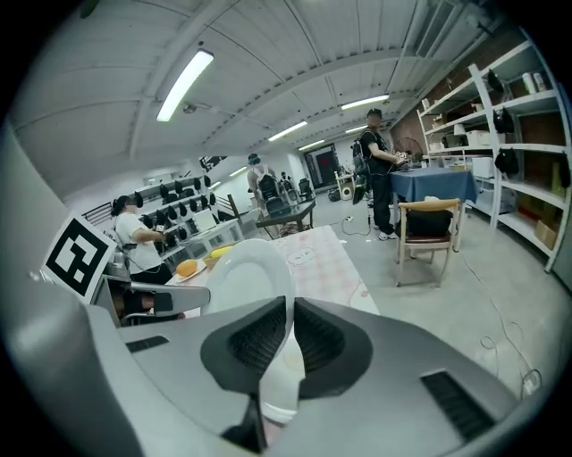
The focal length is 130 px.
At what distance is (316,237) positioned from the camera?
0.450 meters

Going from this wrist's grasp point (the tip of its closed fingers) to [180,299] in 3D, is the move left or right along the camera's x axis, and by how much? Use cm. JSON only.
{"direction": "left", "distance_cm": 11.5}

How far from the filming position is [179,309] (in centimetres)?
11.1

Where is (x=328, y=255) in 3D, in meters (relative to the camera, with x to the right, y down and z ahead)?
(0.097, 0.063, 0.332)

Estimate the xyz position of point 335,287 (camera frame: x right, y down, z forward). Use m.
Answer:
(0.082, 0.103, 0.226)

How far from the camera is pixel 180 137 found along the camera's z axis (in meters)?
2.201

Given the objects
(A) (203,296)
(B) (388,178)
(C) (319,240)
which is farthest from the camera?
(B) (388,178)

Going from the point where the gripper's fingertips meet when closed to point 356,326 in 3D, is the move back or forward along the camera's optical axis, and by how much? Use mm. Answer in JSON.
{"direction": "back", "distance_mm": 41}

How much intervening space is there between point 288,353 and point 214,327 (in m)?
0.131

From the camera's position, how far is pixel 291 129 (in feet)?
10.790

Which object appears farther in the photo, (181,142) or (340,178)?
(340,178)

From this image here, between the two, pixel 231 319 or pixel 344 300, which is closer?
pixel 231 319

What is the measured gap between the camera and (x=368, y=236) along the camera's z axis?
1.771 metres

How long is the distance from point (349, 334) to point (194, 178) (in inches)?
130.70

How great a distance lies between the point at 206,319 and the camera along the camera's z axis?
0.229ft

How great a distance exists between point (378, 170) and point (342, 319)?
168.6 centimetres

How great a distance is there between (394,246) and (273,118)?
13.246 feet

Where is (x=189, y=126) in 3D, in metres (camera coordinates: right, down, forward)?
(-2.108, -2.204, 2.017)

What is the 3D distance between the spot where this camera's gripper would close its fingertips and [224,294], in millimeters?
87

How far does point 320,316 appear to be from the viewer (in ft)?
0.249

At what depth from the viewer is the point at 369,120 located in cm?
119.0

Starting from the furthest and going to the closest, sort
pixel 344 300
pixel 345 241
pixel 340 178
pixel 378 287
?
pixel 340 178 > pixel 345 241 > pixel 378 287 > pixel 344 300

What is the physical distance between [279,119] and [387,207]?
3.698 meters

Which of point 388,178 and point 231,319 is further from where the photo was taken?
point 388,178

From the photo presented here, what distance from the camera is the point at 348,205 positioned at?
3.530m

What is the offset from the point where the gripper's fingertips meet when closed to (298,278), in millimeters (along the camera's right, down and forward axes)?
(25, 52, 182)

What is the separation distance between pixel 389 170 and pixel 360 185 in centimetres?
37.0
